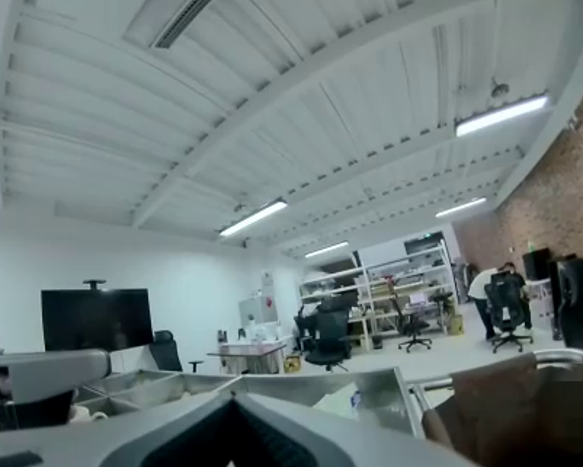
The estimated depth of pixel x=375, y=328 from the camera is 4.44 m.
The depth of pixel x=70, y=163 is 1.51 m.
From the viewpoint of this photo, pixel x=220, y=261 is 3.84 m away.
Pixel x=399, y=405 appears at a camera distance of 0.28 m.
